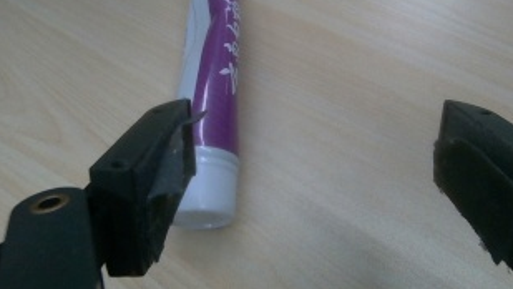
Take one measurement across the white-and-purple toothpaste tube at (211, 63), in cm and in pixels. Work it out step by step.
True size ≈ 2.3 cm
Edge pixels: (185, 62), (237, 64)
Apparent size = √((237 − 185)² + (64 − 62)²) = 52 px
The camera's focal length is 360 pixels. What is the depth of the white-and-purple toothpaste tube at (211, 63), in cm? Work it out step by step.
Depth = focal length × true size / apparent size = 360 × 2.3 / 52 = 15.9 cm
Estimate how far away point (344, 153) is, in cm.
16.4
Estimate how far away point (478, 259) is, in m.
0.14
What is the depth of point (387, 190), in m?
0.15
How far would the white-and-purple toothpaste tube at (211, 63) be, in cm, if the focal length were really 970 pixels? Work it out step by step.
Depth = focal length × true size / apparent size = 970 × 2.3 / 52 = 42.9 cm
